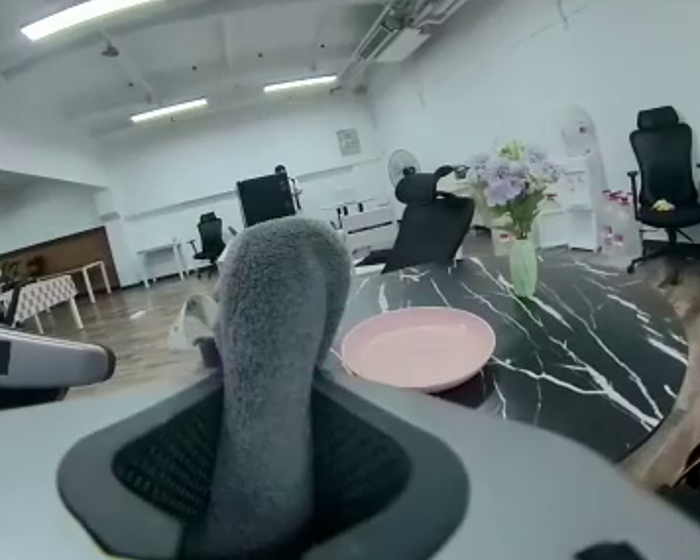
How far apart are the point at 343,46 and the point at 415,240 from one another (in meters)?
4.631

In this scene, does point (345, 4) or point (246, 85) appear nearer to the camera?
point (345, 4)

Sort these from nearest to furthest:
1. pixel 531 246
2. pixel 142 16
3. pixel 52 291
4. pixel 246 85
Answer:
pixel 531 246
pixel 142 16
pixel 52 291
pixel 246 85

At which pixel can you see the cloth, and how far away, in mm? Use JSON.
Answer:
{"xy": [276, 315], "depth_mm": 94}

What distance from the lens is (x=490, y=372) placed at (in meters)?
0.449

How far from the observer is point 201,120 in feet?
15.277

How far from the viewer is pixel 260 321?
3.64 inches

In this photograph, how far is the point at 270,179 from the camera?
203.8cm

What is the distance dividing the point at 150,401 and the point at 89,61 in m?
4.683

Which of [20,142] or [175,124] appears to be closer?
[20,142]

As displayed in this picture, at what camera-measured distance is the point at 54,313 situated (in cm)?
355.1

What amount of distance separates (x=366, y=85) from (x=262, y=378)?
684.2 centimetres

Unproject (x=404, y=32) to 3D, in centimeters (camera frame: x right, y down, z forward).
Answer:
(91.5, -323.9, 322.2)

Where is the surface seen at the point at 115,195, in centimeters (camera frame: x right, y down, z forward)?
(-452.4, -153.1, 441.9)

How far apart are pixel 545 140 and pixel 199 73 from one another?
4948 millimetres

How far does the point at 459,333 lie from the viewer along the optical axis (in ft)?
1.824

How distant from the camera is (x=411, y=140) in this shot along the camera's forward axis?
502.0 centimetres

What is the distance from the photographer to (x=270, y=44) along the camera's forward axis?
3.465 m
